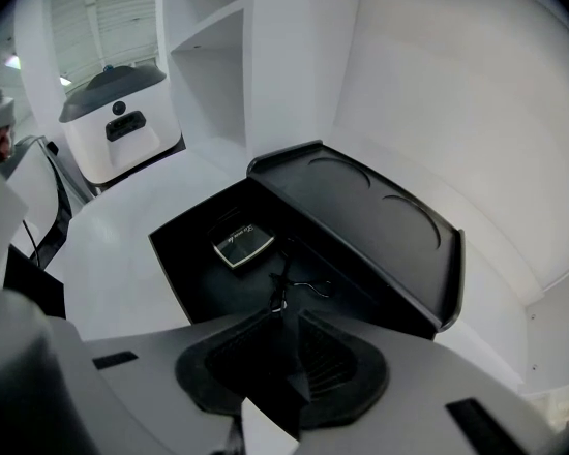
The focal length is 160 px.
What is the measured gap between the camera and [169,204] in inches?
9.12

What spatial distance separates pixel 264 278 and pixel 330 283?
0.07 metres

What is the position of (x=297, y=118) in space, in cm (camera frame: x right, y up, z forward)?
(2.0, 17.3, 22.1)

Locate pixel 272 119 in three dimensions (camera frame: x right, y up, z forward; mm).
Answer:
(-16, 146, 190)

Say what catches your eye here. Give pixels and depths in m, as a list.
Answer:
- compact (244,245): 0.163 m

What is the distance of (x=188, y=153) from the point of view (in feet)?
1.16

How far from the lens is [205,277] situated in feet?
0.51

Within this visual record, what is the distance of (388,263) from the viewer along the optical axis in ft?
0.36

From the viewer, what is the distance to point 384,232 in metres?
0.13

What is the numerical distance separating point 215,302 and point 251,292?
0.04 metres

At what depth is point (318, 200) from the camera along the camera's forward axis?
15.2 centimetres

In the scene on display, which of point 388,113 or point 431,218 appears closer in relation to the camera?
point 431,218

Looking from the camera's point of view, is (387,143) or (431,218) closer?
(431,218)

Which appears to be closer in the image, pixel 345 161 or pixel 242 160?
pixel 345 161

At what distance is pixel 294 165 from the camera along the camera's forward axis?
0.19 meters

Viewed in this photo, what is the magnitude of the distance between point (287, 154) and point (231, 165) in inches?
6.15

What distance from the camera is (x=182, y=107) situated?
277mm

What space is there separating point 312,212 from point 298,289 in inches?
3.13
